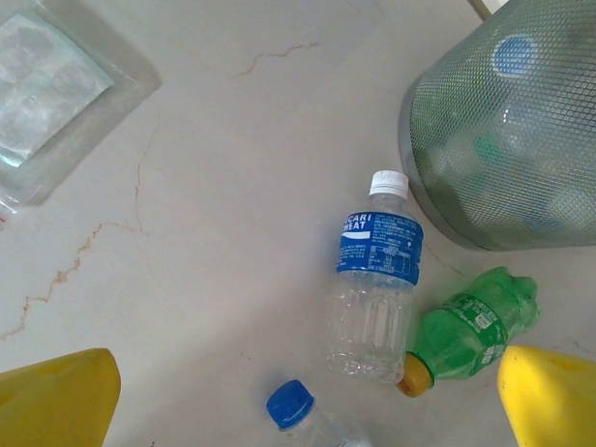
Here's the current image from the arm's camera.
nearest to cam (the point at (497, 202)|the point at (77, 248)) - the point at (77, 248)
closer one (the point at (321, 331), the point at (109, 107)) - the point at (109, 107)
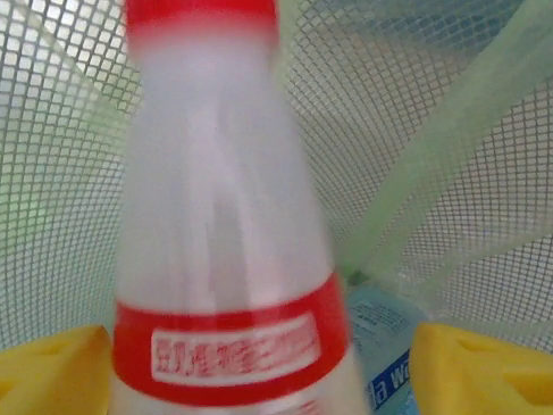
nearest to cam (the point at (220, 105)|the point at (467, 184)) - the point at (220, 105)
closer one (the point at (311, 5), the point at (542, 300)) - the point at (311, 5)
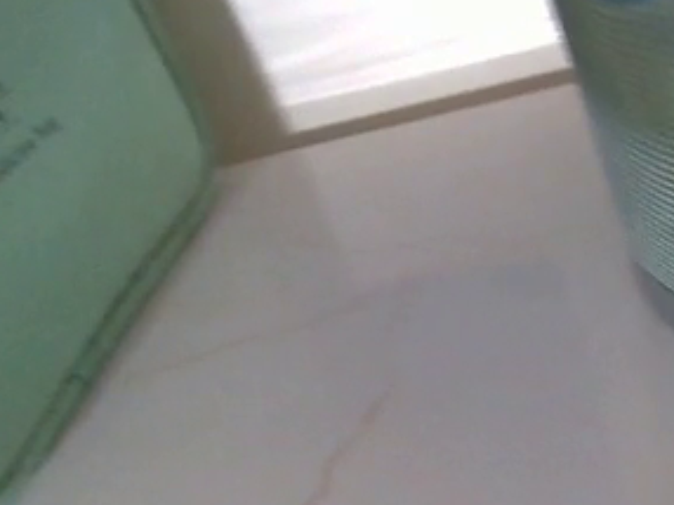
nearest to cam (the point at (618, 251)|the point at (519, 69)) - the point at (618, 251)
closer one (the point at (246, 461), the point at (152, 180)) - the point at (246, 461)
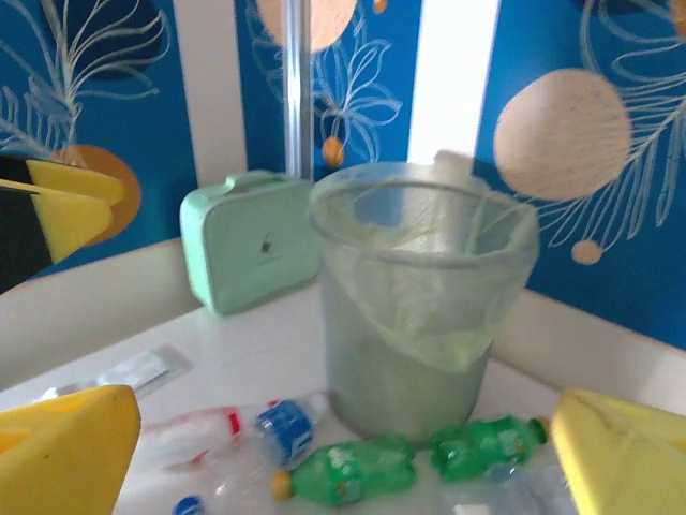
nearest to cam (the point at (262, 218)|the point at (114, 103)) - the point at (114, 103)
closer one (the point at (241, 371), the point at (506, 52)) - the point at (506, 52)
